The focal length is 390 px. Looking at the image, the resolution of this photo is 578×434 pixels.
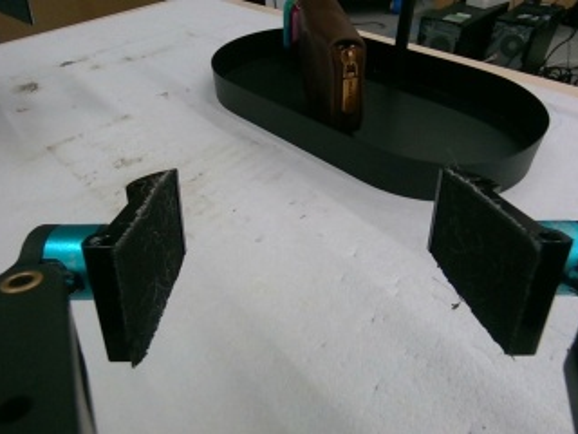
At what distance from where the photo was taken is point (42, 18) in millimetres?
1679

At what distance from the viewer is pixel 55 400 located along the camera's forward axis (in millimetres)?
46

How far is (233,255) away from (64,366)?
6.80 inches

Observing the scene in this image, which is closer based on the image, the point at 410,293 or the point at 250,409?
the point at 250,409

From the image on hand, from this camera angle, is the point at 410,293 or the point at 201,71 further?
the point at 201,71

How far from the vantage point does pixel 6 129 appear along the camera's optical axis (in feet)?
1.115

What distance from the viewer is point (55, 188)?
27.5 centimetres

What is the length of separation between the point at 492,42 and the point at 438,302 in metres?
1.676

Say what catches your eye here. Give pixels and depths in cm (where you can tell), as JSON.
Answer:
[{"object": "pouch", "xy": [327, 58], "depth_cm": 27.1}, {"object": "tray", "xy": [472, 167]}]

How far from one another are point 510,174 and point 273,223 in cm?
15.1

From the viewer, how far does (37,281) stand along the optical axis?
2.64 inches

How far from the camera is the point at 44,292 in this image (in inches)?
2.52

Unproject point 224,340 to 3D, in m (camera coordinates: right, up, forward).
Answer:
(-0.030, -0.058, 0.184)

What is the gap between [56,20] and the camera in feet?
5.589

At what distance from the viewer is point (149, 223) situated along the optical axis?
0.083 m

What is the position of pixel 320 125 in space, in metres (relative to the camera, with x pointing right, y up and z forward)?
(0.022, 0.063, 0.272)

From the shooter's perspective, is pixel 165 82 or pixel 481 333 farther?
pixel 165 82

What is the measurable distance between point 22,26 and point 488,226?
218.1 cm
